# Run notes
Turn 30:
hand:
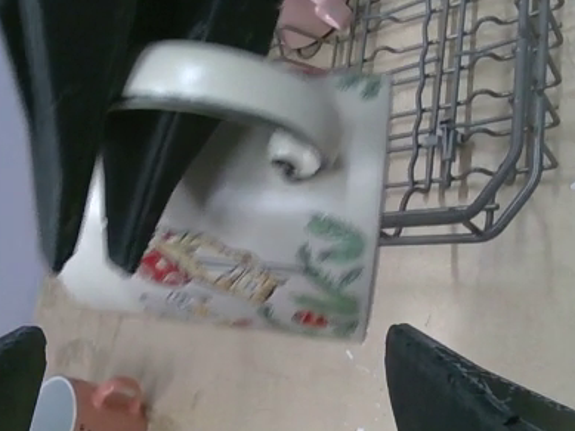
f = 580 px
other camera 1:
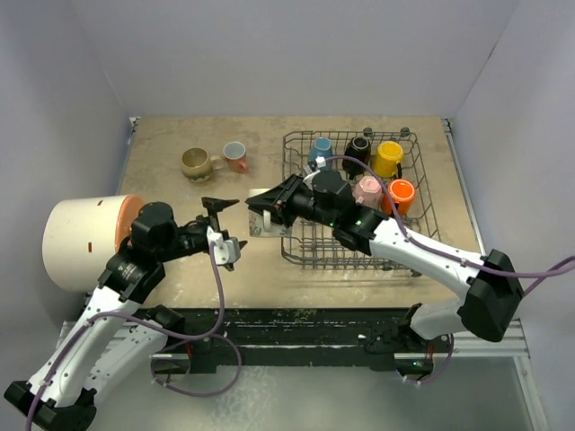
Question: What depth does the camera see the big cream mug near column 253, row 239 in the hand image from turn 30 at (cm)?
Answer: About 17.2 centimetres.

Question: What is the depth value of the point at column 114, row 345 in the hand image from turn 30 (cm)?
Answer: About 58.0 centimetres.

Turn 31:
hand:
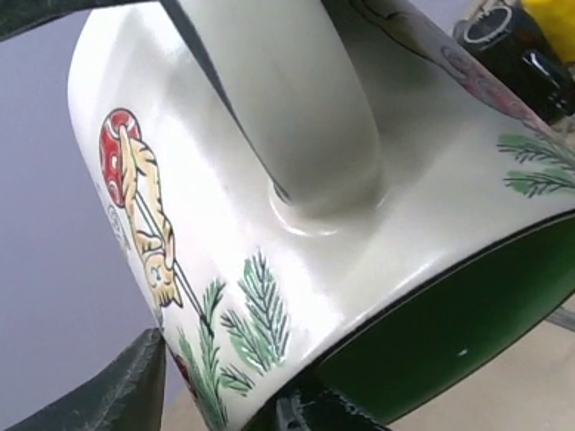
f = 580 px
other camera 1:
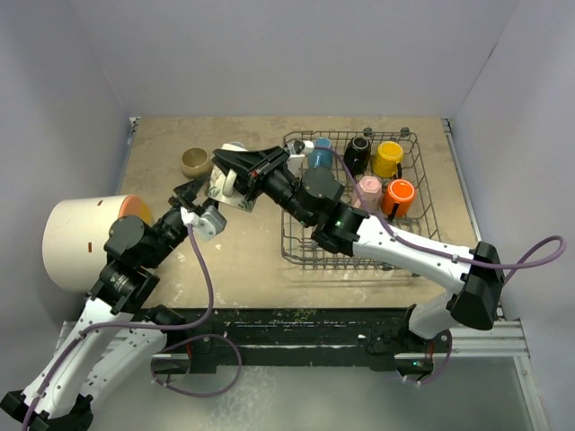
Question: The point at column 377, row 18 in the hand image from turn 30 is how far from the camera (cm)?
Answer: About 50.0 centimetres.

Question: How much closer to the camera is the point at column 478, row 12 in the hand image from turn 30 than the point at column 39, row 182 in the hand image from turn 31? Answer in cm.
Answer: 18.1 centimetres.

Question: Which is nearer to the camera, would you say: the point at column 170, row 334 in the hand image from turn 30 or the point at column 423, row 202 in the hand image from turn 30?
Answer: The point at column 423, row 202 in the hand image from turn 30.

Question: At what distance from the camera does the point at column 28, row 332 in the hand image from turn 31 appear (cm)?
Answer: About 65.0 centimetres.

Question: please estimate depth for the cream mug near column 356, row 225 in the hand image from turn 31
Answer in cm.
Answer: About 9.0 centimetres.

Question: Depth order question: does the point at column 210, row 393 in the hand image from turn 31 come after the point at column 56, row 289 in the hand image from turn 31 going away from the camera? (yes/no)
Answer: No.

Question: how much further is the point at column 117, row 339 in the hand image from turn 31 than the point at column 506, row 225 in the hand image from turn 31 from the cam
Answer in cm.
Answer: About 61.8 centimetres.

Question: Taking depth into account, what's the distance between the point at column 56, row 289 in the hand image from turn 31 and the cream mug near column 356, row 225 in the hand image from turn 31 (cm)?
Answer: About 64.1 centimetres.

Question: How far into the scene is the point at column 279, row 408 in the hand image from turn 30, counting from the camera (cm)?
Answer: About 43.7 centimetres.

